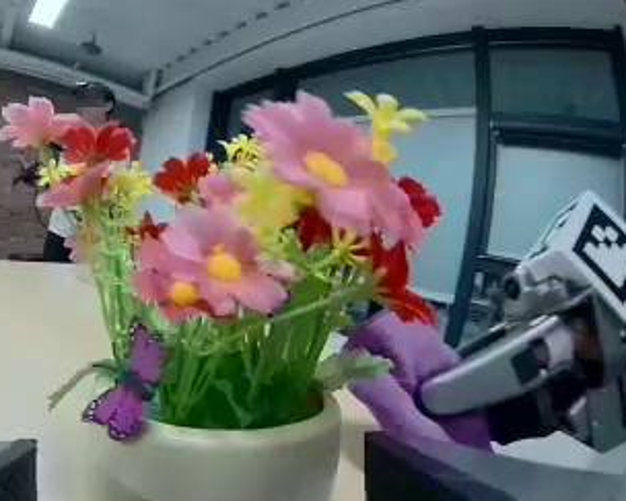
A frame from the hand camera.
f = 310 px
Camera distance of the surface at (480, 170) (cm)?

198.3 cm from the camera.

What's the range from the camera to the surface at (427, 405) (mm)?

186 mm from the camera.

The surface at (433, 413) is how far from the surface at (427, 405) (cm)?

Straight line: 0.8 cm.

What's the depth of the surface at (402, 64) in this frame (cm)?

I'd estimate 245.0 cm.

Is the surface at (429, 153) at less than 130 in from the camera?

yes

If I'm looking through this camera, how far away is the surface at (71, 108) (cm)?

About 289.7 cm.

